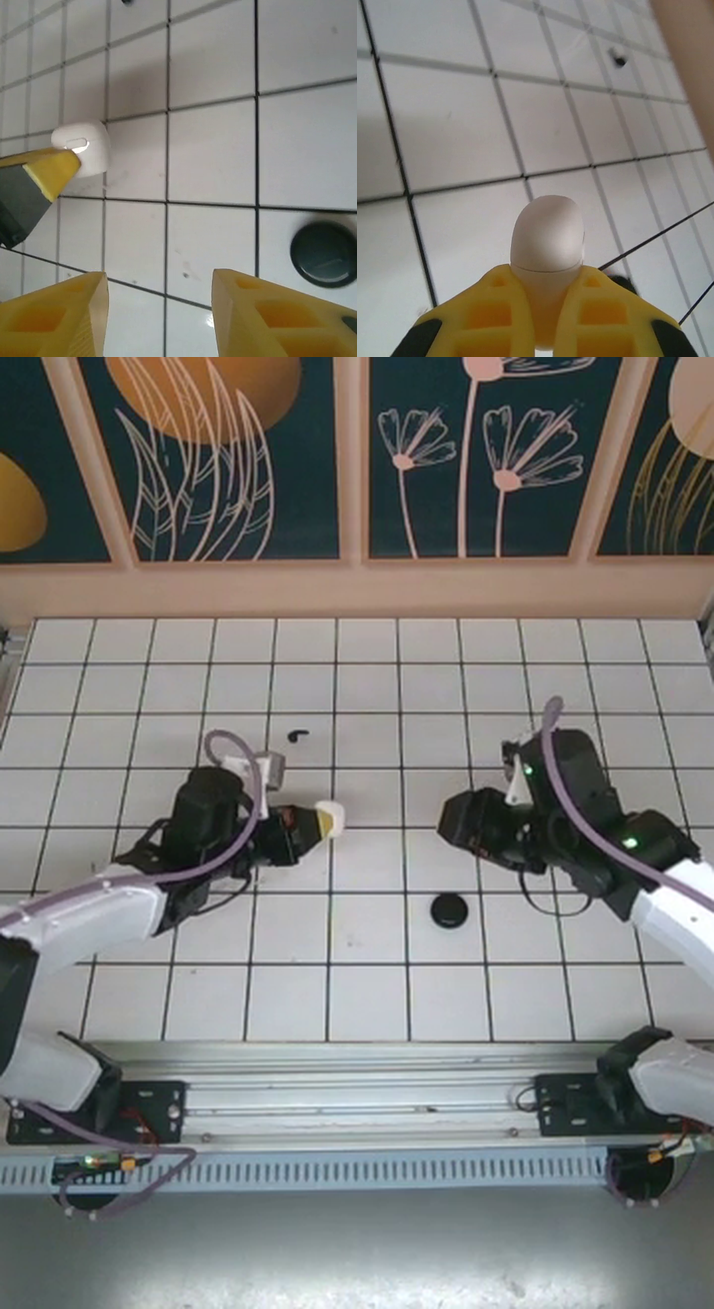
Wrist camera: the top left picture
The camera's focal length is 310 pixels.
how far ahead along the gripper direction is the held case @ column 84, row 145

About 5.9 in.

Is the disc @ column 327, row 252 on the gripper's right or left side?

Right.

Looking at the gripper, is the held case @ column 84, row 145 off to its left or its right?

Left.

